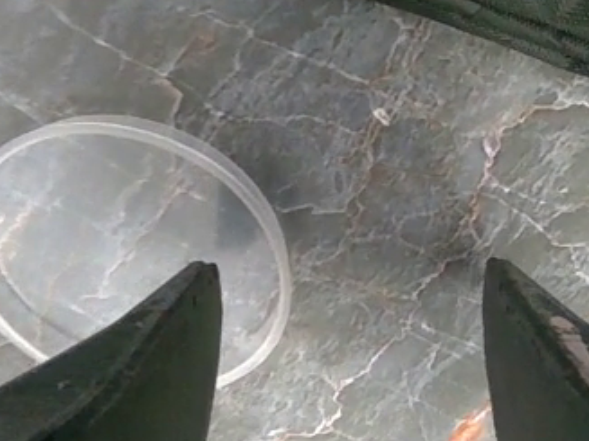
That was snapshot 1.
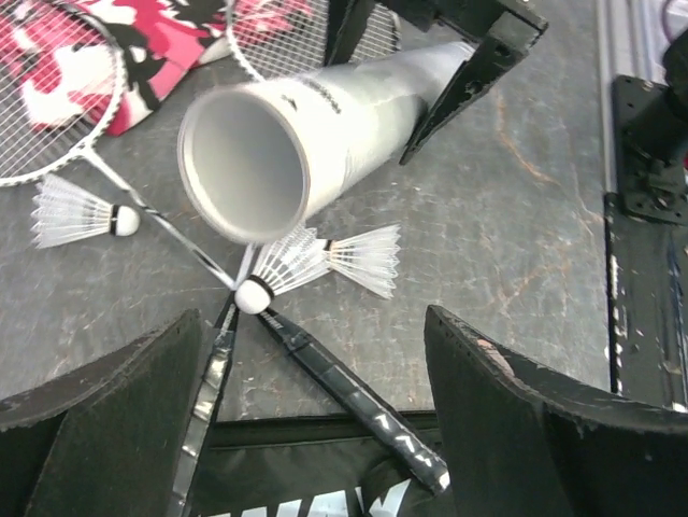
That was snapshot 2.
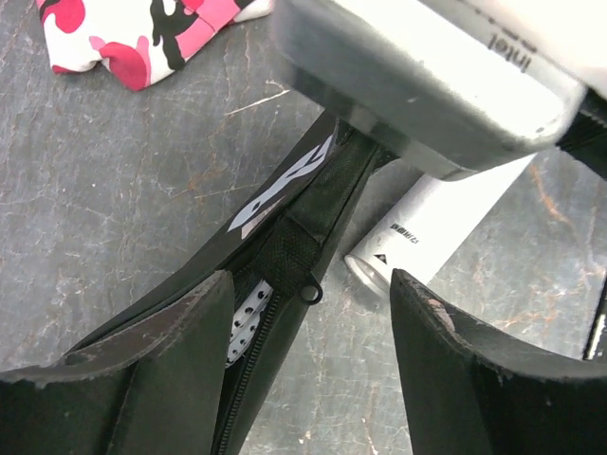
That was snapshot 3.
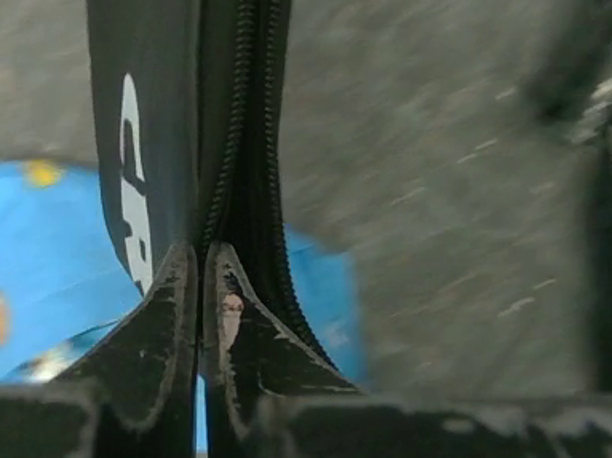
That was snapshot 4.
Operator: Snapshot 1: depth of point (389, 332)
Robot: It's 166 millimetres away.
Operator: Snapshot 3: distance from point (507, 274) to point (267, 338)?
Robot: About 313 millimetres, straight-line.
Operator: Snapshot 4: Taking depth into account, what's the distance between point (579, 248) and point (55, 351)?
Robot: approx 269 millimetres
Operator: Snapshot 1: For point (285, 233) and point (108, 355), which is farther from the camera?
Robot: Point (285, 233), by depth.
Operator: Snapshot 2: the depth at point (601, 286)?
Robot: About 454 millimetres from the camera.
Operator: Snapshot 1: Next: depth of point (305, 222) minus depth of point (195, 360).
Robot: Roughly 30 millimetres.
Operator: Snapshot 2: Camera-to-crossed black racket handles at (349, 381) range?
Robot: I'd estimate 350 millimetres.
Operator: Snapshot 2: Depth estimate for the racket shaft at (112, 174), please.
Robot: Around 403 millimetres.
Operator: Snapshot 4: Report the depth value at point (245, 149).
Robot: 152 millimetres from the camera.
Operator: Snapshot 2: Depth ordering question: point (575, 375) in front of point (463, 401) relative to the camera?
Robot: No
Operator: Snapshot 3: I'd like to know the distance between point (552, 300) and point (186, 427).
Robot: Best guess: 401 millimetres.
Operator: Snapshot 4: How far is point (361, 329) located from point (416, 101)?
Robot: Roughly 120 millimetres in a straight line.
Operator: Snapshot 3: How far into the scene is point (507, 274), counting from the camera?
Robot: Its depth is about 391 millimetres.
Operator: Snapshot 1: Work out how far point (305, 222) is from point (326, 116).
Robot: Straight line: 24 millimetres.
